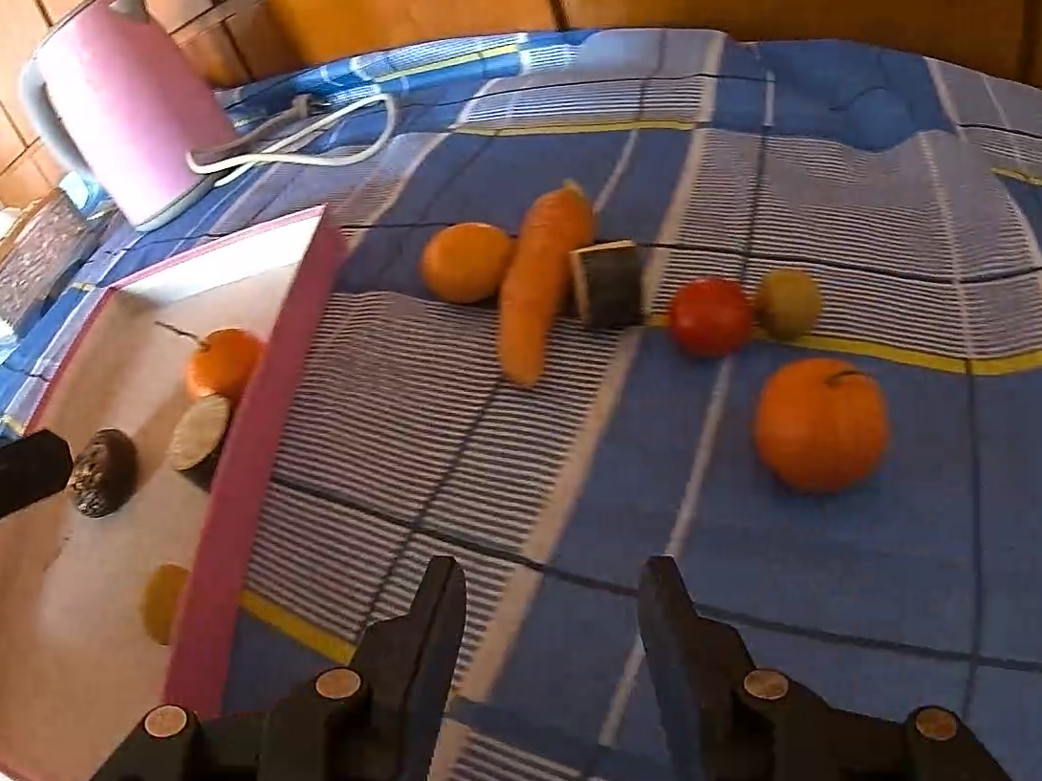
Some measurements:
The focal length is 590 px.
Prompt: If the pink kettle were slid to the carrot, which way would it move in the image, down or up?
Options: down | up
Response: down

Prompt: can you tell me if the carrot is down or up from the blue checked cloth at pixel 1032,617 in the picture?
Options: up | down
Response: up

Prompt: Moving the pink kettle toward the blue checked cloth at pixel 1032,617: is that a move to the left or to the right in this view?
Options: right | left
Response: right

Prompt: Keeping the carrot where it is, which way must the pink kettle be moved to reach it, right or left?
Options: left | right
Response: right

Prompt: For the carrot to reach the blue checked cloth at pixel 1032,617, which depth direction relative to the camera is needed: farther or closer?
Options: farther | closer
Response: closer

